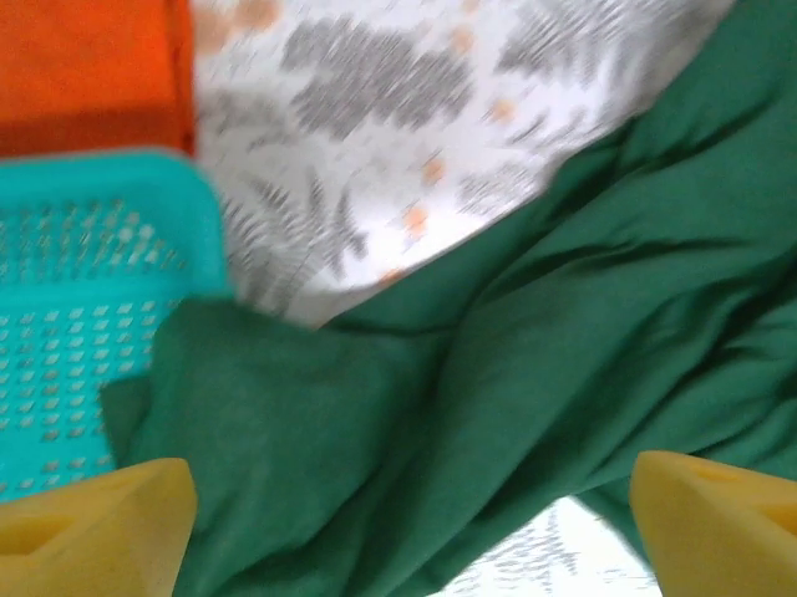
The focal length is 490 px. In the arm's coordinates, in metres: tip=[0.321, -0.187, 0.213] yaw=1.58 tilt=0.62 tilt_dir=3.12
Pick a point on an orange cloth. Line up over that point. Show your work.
Orange cloth: at (95, 74)
Where the gripper would land: (402, 414)
Offset right in the picture ≈ -0.191 m
Offset up in the picture ≈ 0.211 m
Picture right, in the arm's axes = (cos(yaw), sin(yaw)) = (cos(1.58), sin(1.58)) = (-0.009, 1.000)
Picture up, in the arm's axes = (-sin(yaw), cos(yaw)) = (-1.000, -0.009)
Move = offset right × picture right + offset up × picture up = -0.191 × (-0.009, 1.000) + 0.211 × (-1.000, -0.009) = (-0.209, -0.193) m
New position = tip + move = (0.321, -0.187) + (-0.209, -0.193) = (0.112, -0.380) m
Distance to move = √((-0.209)² + (-0.193)²) = 0.284 m
Lined up to begin with (within 0.02 m)? 0.284 ≥ 0.02, so no
